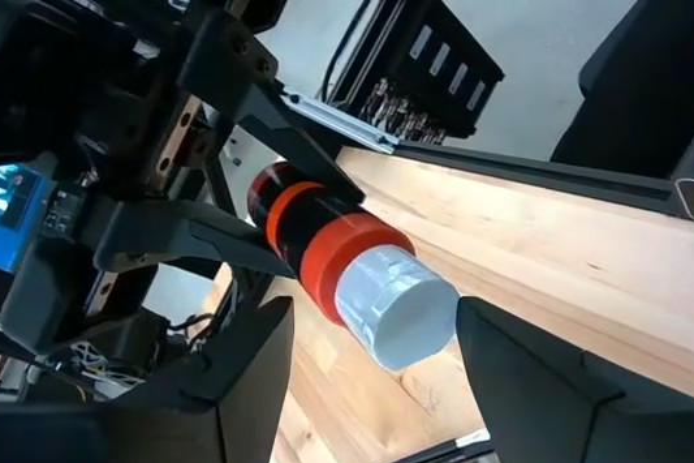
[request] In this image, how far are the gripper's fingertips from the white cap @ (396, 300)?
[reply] 1.8 centimeters from the fingertips.
